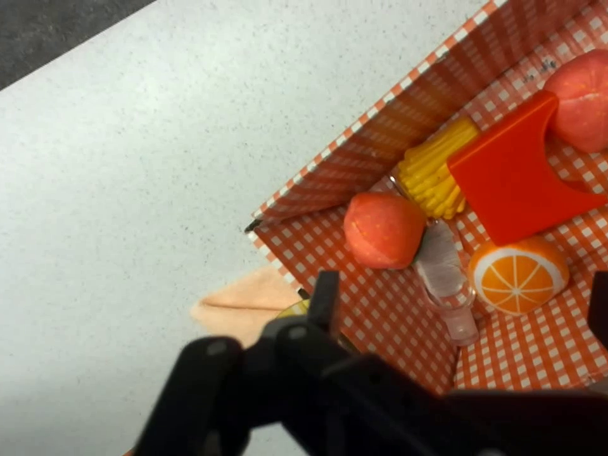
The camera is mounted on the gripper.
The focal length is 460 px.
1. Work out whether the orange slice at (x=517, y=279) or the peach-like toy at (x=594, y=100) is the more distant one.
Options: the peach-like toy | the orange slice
the orange slice
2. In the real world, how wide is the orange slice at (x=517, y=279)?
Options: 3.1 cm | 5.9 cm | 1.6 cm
5.9 cm
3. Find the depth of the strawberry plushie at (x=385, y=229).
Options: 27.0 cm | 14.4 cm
27.0 cm
